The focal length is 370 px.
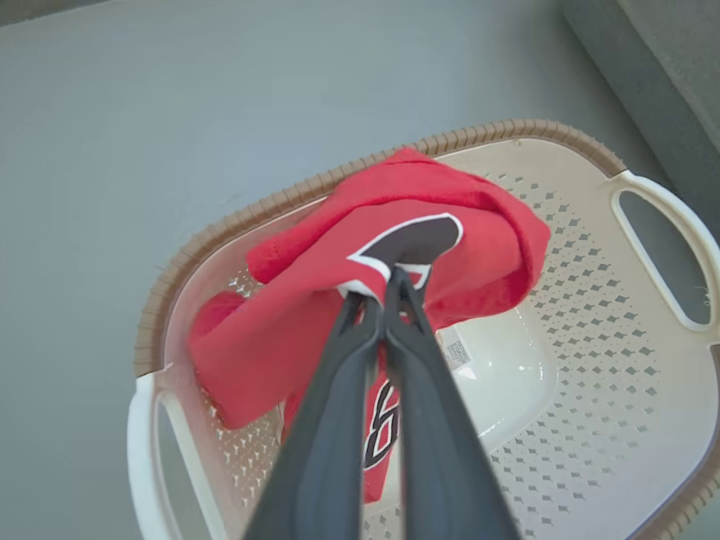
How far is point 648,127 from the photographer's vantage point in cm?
33.2

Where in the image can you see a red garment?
[415, 212]

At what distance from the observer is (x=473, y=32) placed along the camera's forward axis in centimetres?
38.5

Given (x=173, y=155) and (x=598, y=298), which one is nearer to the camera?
(x=598, y=298)

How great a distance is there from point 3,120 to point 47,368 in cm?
20.7

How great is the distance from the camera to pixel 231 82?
0.331 m

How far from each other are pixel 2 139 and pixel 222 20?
0.695ft

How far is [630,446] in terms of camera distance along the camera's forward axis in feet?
0.673

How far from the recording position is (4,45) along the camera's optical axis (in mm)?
304

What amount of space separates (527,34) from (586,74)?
0.080m

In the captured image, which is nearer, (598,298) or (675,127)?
(598,298)

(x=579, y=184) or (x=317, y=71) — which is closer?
(x=579, y=184)

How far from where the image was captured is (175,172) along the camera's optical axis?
0.307m

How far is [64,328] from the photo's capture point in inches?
10.69

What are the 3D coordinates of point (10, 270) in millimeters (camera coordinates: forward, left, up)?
(273, 261, 0)

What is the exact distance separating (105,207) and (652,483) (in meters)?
0.399

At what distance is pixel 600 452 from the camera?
216mm

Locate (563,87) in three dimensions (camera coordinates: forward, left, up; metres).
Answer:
(0.389, -0.223, 0.200)
